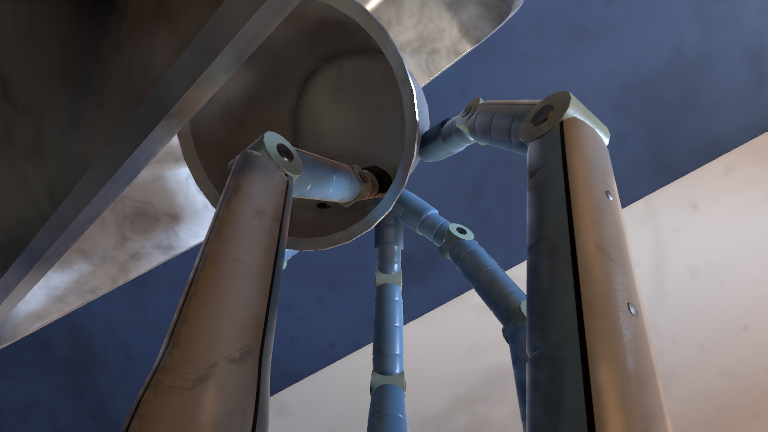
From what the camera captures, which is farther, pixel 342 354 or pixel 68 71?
pixel 342 354

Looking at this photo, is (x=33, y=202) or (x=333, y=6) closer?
(x=33, y=202)

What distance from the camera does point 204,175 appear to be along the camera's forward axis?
0.130 m

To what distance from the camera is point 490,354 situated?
32.08 inches

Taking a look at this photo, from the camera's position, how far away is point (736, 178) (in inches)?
25.93

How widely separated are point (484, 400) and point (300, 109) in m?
0.895

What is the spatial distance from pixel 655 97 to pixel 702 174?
0.610 ft

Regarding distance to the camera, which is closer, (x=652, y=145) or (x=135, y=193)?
(x=135, y=193)

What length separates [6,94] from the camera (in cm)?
7.6

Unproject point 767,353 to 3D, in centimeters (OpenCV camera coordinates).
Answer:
(85.3, 30.6, 73.6)

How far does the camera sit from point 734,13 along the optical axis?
23.48 inches

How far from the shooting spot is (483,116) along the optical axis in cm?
10.5

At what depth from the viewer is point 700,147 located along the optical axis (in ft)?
2.148

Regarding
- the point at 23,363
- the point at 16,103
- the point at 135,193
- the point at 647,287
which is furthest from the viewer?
the point at 23,363

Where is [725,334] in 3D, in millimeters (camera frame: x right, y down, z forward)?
(760, 264, 736)

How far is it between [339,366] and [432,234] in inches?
32.72

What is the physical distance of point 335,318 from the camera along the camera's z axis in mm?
843

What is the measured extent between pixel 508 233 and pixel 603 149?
28.13 inches

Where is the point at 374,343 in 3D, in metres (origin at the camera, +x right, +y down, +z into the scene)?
(-0.004, 0.056, 0.146)

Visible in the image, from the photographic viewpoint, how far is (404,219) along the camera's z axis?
16.2 cm

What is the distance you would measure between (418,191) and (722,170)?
603mm

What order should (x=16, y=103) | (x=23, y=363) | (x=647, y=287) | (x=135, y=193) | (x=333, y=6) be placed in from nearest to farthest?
(x=16, y=103) → (x=333, y=6) → (x=135, y=193) → (x=647, y=287) → (x=23, y=363)
